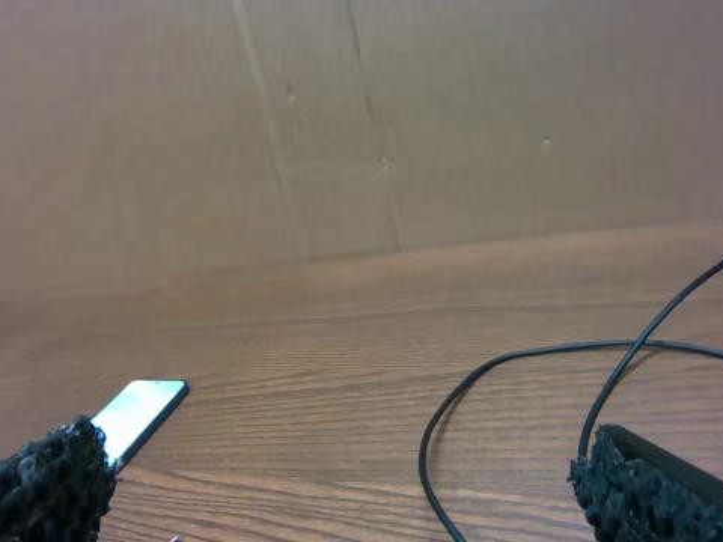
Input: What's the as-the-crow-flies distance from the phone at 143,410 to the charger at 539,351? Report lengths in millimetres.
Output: Approximately 353 mm.
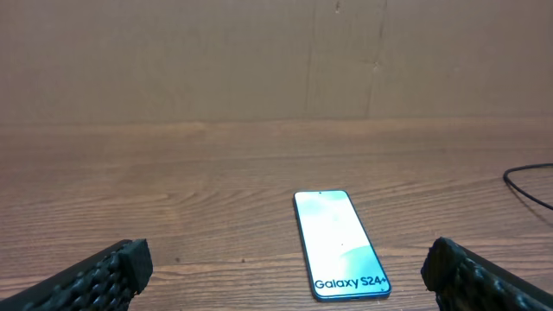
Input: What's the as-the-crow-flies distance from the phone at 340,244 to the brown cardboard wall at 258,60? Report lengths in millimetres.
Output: Approximately 401 mm.
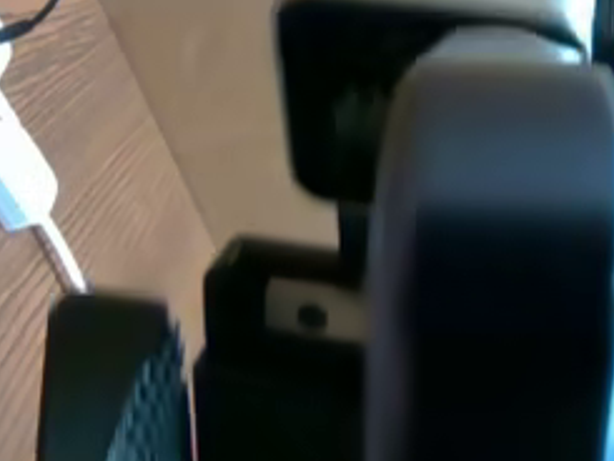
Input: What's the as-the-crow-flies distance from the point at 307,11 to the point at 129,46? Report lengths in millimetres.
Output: Approximately 846 mm.
